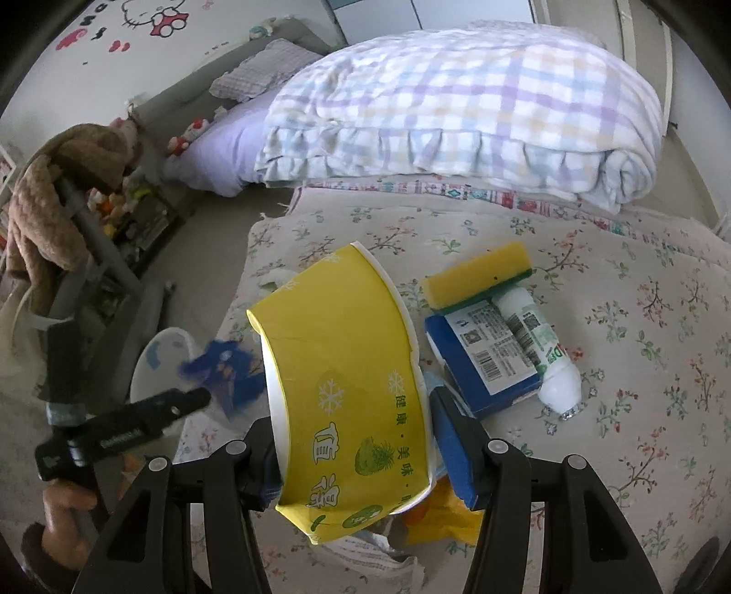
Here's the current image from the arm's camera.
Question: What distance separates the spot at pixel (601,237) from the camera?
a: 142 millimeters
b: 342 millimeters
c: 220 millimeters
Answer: c

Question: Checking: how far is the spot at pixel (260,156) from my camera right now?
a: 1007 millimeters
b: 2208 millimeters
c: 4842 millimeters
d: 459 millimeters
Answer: d

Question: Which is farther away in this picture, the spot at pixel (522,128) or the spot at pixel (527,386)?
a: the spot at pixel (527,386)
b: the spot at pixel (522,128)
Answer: b

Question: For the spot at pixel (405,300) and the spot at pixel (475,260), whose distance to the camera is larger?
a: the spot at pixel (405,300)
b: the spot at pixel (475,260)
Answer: a

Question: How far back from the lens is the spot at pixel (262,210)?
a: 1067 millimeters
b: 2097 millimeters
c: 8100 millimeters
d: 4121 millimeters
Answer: a

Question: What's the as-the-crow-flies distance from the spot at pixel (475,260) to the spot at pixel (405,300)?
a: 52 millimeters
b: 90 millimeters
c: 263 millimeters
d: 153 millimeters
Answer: b

